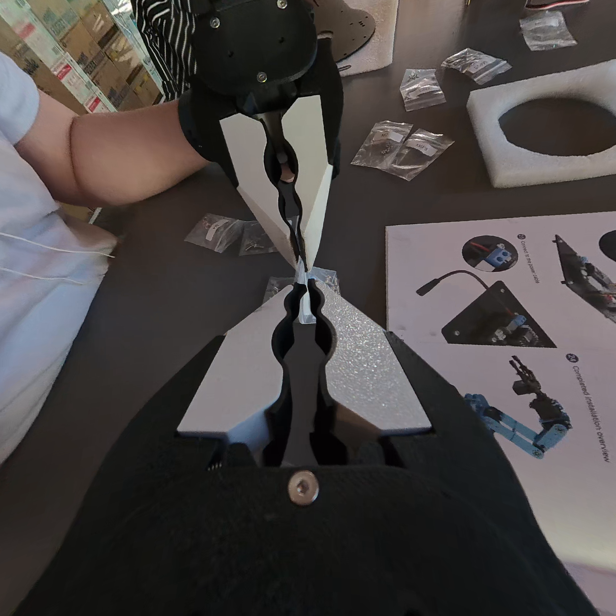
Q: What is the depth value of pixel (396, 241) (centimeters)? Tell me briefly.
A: Close to 21 cm.
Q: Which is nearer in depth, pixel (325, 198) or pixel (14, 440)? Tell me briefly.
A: Looks like pixel (325, 198).
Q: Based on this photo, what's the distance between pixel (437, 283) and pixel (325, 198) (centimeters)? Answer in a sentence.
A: I'd say 10 cm.
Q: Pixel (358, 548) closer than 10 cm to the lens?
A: yes
